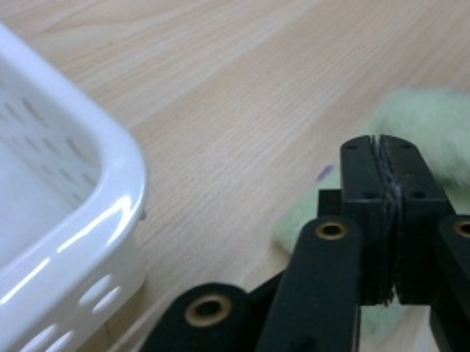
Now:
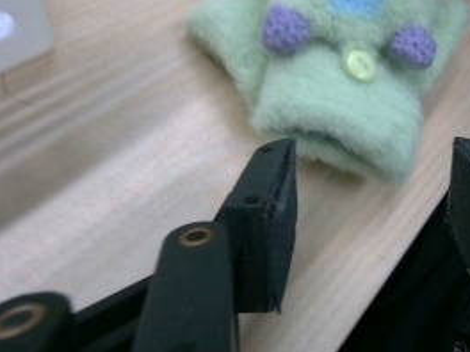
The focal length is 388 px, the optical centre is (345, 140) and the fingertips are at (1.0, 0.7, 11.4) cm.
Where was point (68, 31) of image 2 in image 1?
[153, 251]
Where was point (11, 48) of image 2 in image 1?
[114, 304]
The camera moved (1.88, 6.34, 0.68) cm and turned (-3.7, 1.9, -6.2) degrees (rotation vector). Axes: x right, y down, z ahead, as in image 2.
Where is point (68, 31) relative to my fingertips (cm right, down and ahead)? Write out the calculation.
Same point in image 1: (153, 251)
Lens distortion: small
Without the rotation = (153, 251) rotated by (3.7, -1.9, 6.2) degrees = (130, 204)
Parallax in y = 204 - 31 = 173 px
Pixels from centre = 204 - 140 = 64 px
Depth = (focal length * move down - pixels from centre * move ahead) / parallax = (388 * 6.34 - 64 * 0.68) / 173 = (2459.92 - 43.52) / 173 = 2416.4 / 173 = 14.0 cm
Right of the camera = (x - centre x) * depth / focal length = (68 - 345) * 14.0 / 388 = -10.0 cm
Down from the camera = (y - centre y) * depth / focal length = (31 - 140) * 14.0 / 388 = -3.9 cm
From the fingertips = (right, down, depth) - fingertips = (-10.0, -3.9, 14.0) - (1.0, 0.7, 11.4) = (-11.0, -4.6, 2.6) cm
Between the fingers? no
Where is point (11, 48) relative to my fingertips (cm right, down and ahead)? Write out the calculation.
Same point in image 1: (114, 304)
Lens distortion: small
Without the rotation = (114, 304) rotated by (3.7, -1.9, 6.2) degrees = (87, 252)
Parallax in y = 252 - 48 = 204 px
Pixels from centre = 252 - 140 = 112 px
Depth = (focal length * move down - pixels from centre * move ahead) / parallax = (388 * 6.34 - 112 * 0.68) / 204 = (2459.92 - 76.16) / 204 = 2383.76 / 204 = 11.7 cm
Right of the camera = (x - centre x) * depth / focal length = (11 - 345) * 11.7 / 388 = -10.1 cm
Down from the camera = (y - centre y) * depth / focal length = (48 - 140) * 11.7 / 388 = -2.8 cm
From the fingertips = (right, down, depth) - fingertips = (-10.1, -2.8, 11.7) - (1.0, 0.7, 11.4) = (-11.1, -3.5, 0.3) cm
Between the fingers? no
